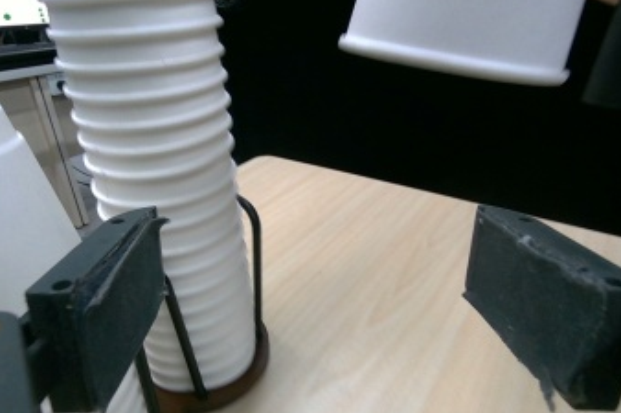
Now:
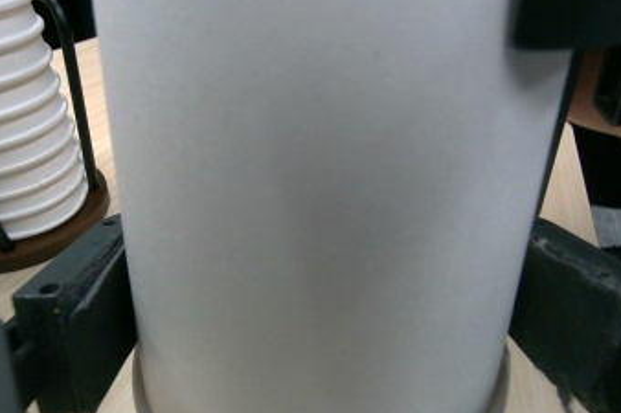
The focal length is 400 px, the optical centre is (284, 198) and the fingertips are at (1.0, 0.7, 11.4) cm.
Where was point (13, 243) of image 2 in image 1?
[207, 392]
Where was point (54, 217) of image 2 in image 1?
[235, 370]
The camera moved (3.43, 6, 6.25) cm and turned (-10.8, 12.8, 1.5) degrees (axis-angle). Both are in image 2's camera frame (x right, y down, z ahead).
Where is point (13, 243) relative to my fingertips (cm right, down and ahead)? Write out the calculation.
Match in image 1: (207, 392)
Lens distortion: small
Corrected for the turn = (207, 392) rotated by (10.8, -12.8, -1.5) degrees = (122, 318)
Disparity in x = 122 - 13 = 109 px
Pixels from centre = 122 - 284 = -162 px
Depth = (focal length * move right - pixels from centre * move ahead) / disparity = (400 * 3.43 - (-162) * 6.25) / 109 = (1372 - (-1012.5)) / 109 = 2384.5 / 109 = 21.9 cm
Right of the camera = (x - centre x) * depth / focal length = (13 - 284) * 21.9 / 400 = -14.8 cm
Down from the camera = (y - centre y) * depth / focal length = (243 - 198) * 21.9 / 400 = 2.5 cm
Offset = (right, down, depth) - fingertips = (-14.8, 2.5, 21.9) - (1.0, 0.7, 11.4) = (-15.8, 1.8, 10.5) cm
Between the fingers? no
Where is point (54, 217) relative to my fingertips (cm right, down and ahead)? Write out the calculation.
Match in image 1: (235, 370)
Lens distortion: small
Corrected for the turn = (235, 370) rotated by (10.8, -12.8, -1.5) degrees = (150, 295)
Disparity in x = 150 - 54 = 96 px
Pixels from centre = 150 - 284 = -134 px
Depth = (focal length * move right - pixels from centre * move ahead) / disparity = (400 * 3.43 - (-134) * 6.25) / 96 = (1372 - (-837.5)) / 96 = 2209.5 / 96 = 23.0 cm
Right of the camera ~ -13.4 cm
Down from the camera ~ 1.1 cm
Offset = (right, down, depth) - fingertips = (-13.4, 1.1, 23.0) - (1.0, 0.7, 11.4) = (-14.4, 0.4, 11.6) cm
Between the fingers? no
